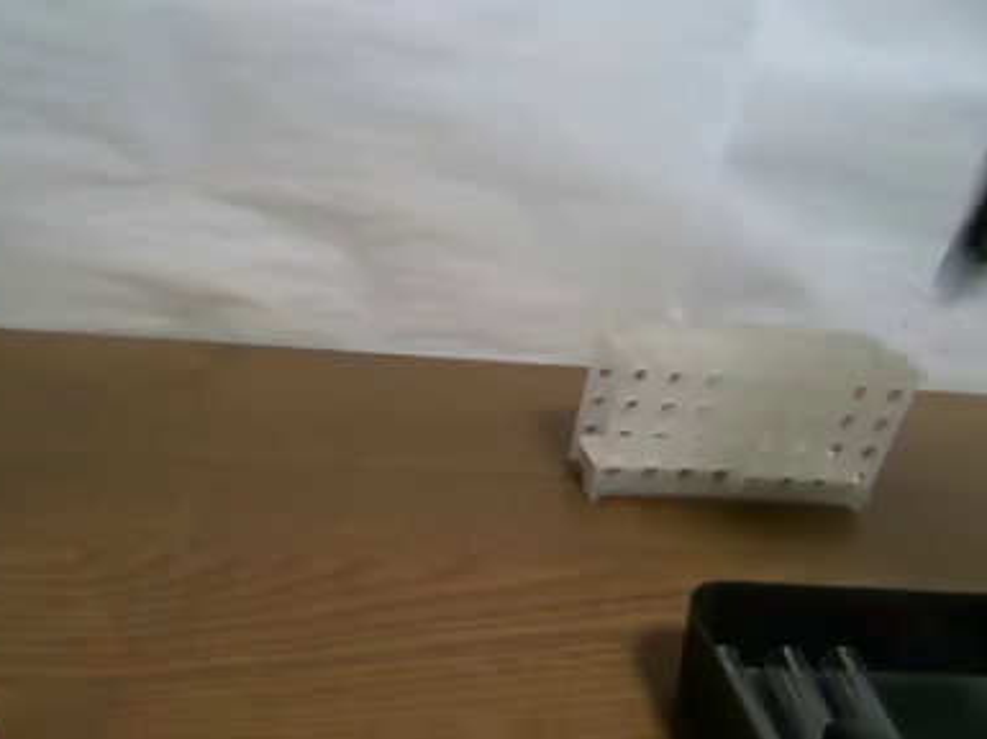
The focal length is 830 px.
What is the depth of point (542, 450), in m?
0.529
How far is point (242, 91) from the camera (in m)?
0.543
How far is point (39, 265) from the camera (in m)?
0.591
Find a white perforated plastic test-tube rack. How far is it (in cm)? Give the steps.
Position in the image: (731, 411)
Edges: (584, 407), (904, 418)
Size in pixels = √((904 - 584)² + (418 - 407)²) = 320 px
Actual size ≈ 18.7 cm
Depth = focal length · actual size / size in pixels = 830 · 18.7 / 320 = 48.5 cm
